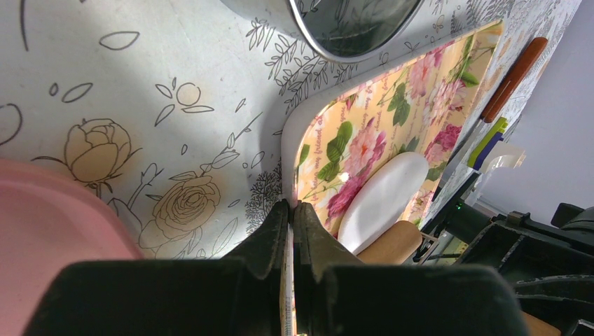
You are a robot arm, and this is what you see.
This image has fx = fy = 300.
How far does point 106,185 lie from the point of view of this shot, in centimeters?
The camera is 8.8 cm from point 106,185.
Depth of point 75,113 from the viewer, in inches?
2.9 in from the camera.
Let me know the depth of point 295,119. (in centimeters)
Maybe 12.6 cm.
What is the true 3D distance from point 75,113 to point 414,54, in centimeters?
Around 16.4 cm, point to point.
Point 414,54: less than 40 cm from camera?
Yes.
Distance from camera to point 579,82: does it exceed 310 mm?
Yes.
